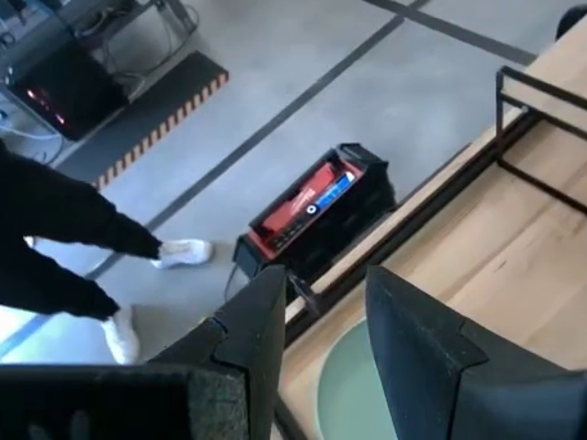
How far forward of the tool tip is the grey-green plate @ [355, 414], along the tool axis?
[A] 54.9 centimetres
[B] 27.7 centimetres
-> [B] 27.7 centimetres
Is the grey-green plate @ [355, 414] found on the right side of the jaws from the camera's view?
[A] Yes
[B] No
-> [A] Yes
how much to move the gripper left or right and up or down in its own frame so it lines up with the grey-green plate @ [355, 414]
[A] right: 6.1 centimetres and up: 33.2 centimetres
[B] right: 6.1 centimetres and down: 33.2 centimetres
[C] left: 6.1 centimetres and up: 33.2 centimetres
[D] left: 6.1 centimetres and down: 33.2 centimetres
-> [B] right: 6.1 centimetres and down: 33.2 centimetres
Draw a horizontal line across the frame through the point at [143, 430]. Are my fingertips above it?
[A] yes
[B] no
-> [A] yes
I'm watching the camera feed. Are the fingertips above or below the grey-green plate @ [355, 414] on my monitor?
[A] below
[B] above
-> [B] above
